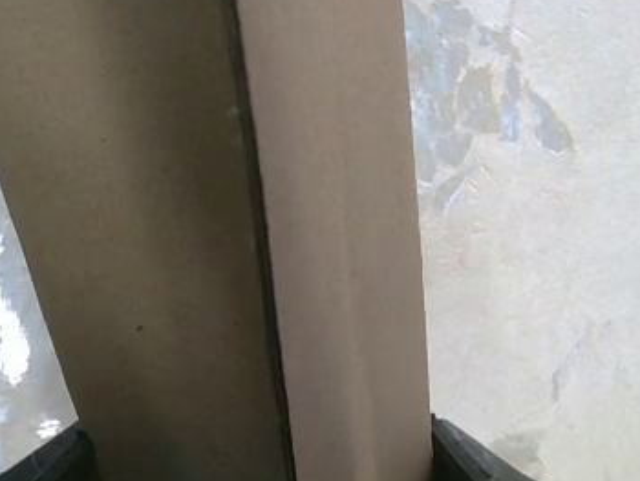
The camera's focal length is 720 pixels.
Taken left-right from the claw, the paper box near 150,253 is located 1.5 cm to the left.
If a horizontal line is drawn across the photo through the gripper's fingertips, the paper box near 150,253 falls above it.
